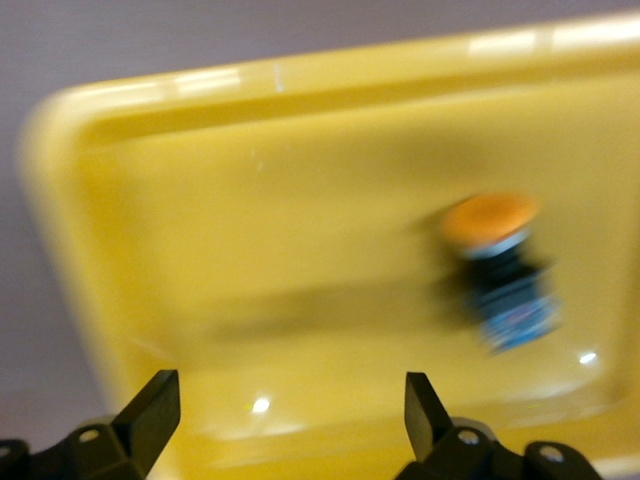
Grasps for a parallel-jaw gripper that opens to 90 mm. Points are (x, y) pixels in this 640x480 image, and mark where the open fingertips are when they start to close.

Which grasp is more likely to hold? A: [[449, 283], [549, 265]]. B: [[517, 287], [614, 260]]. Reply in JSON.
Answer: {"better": "A", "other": "finger_hits_object"}

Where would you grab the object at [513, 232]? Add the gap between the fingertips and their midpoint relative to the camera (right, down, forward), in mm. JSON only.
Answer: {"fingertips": [[449, 282], [547, 247]], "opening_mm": 56, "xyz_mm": [96, 13, 211]}

